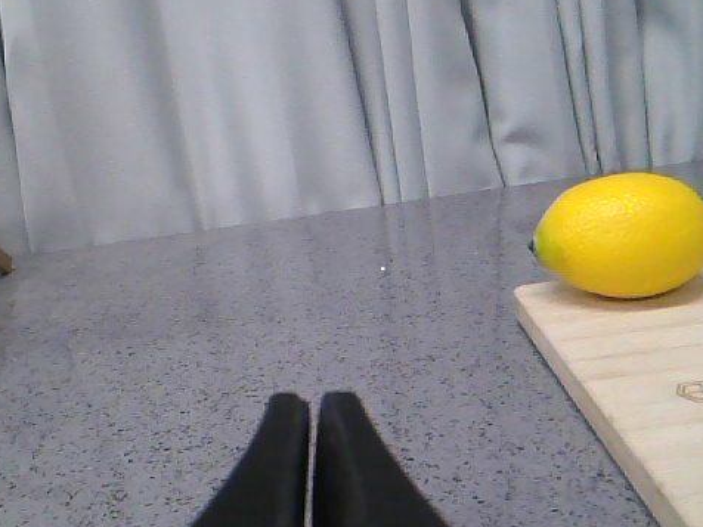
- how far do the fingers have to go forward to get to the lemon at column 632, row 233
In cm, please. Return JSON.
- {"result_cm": 23.1}
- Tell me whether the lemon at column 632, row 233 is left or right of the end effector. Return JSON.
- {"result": "right"}
